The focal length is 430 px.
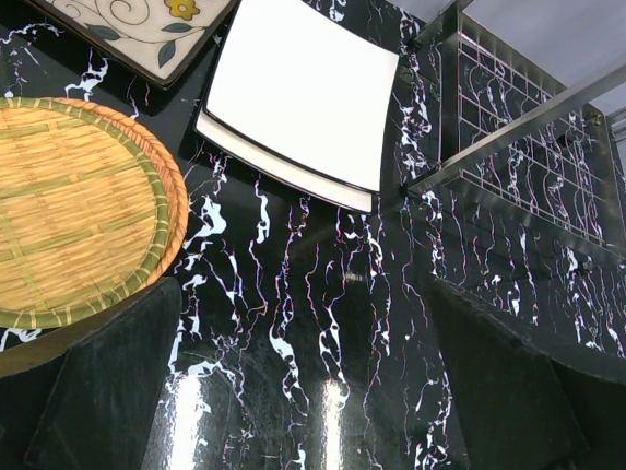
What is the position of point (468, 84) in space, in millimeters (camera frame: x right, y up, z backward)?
(256, 247, -695)

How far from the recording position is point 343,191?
47.2 centimetres

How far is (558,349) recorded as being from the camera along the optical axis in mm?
85

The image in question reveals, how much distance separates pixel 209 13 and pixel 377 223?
0.297 meters

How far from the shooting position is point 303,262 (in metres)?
0.449

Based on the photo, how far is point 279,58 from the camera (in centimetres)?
46.9

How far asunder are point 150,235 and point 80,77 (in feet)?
0.555

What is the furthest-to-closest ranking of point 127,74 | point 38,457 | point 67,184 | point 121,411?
point 127,74, point 67,184, point 121,411, point 38,457

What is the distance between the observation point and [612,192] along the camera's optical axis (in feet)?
2.348

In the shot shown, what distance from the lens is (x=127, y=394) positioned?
0.338 feet

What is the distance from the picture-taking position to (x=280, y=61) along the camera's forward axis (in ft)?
1.538

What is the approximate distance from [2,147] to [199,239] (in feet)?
0.549

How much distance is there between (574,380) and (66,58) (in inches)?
17.84

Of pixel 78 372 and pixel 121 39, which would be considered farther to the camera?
pixel 121 39

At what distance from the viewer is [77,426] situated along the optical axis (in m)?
0.081

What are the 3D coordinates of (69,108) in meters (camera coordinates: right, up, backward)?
(-0.198, 0.102, -0.341)

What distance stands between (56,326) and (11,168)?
0.125 meters

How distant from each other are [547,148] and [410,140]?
1.136ft

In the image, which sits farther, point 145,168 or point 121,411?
point 145,168

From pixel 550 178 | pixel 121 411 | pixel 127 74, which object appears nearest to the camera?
pixel 121 411

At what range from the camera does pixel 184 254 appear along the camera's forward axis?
389 mm

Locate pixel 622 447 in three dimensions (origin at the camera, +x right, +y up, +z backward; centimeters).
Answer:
(4.4, -3.0, -6.1)

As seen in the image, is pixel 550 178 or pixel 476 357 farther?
pixel 550 178
